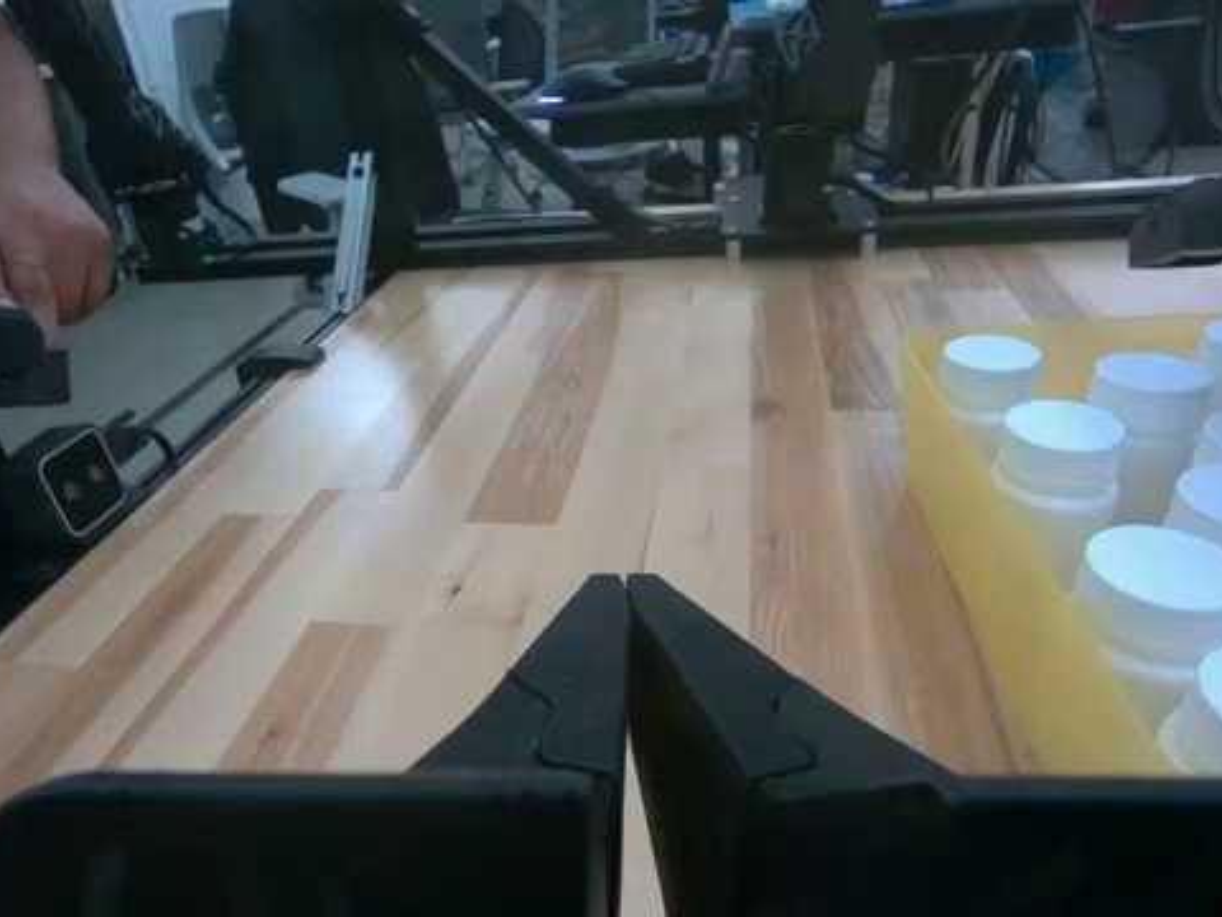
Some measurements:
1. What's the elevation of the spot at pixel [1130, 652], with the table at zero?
about 0.057 m
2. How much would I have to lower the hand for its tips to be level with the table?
about 0.146 m
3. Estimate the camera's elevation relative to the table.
about 0.218 m
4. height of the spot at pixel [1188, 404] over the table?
about 0.068 m
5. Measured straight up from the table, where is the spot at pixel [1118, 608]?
about 0.068 m
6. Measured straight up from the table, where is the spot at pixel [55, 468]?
about 0.046 m
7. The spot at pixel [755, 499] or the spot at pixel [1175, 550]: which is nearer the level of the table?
the spot at pixel [755, 499]
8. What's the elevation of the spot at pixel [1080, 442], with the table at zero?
about 0.073 m
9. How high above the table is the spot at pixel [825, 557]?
about 0.000 m
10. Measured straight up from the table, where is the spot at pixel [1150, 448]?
about 0.052 m
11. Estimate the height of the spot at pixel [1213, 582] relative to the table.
about 0.073 m
